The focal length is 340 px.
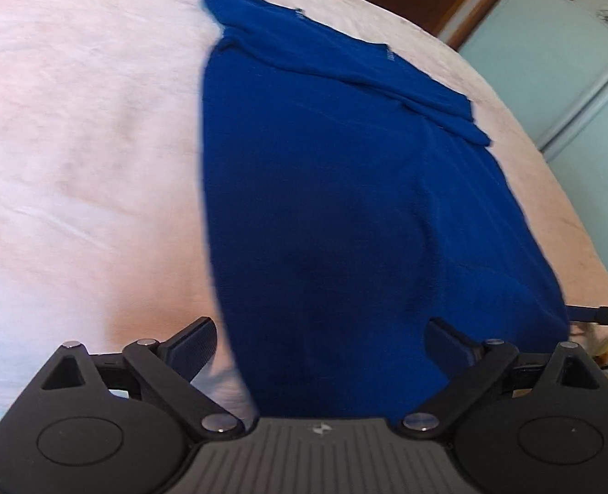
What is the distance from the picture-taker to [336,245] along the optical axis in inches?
8.26

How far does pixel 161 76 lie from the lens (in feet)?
0.746

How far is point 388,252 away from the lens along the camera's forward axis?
224 mm

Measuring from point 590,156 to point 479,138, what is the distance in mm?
761

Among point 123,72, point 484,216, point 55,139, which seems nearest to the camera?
point 55,139

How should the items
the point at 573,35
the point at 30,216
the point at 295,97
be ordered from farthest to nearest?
the point at 573,35
the point at 295,97
the point at 30,216

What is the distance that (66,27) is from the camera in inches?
7.86

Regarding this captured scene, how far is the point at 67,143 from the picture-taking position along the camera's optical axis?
0.518 ft

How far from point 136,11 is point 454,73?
716 millimetres

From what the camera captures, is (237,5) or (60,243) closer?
(60,243)

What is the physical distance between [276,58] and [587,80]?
1185 millimetres

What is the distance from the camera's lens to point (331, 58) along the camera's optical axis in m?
0.352

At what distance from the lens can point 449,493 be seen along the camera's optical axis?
40 mm

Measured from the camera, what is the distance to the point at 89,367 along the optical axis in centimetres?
7.6

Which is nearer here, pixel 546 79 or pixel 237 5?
pixel 237 5

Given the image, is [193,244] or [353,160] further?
[353,160]

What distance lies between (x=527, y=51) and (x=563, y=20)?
0.770 ft

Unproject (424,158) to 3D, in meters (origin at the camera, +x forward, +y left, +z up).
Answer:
(0.318, -0.118, 0.088)

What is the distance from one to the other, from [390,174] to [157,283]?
0.667 ft

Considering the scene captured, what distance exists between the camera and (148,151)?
0.615ft

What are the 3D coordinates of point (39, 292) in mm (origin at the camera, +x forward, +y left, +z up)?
(119, 119, -21)

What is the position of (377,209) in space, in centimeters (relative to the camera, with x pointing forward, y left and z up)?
(24.4, -5.3, 2.7)

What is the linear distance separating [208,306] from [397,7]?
2831 mm
